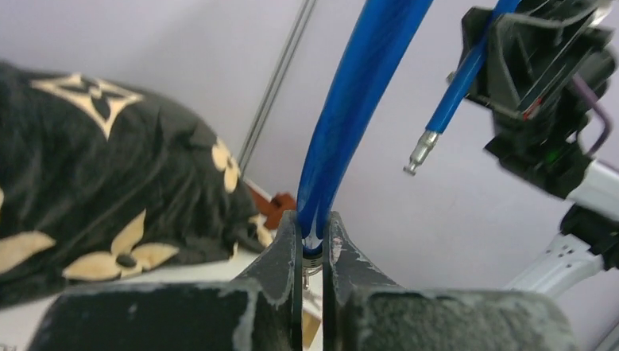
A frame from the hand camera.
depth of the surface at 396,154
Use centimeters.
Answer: 89.3 cm
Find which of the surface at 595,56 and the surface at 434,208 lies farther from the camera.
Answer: The surface at 434,208
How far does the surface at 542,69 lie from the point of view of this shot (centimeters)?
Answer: 25.1 cm
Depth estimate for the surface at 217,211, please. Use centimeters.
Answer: 64.6 cm
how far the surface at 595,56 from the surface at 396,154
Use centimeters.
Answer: 59.3 cm
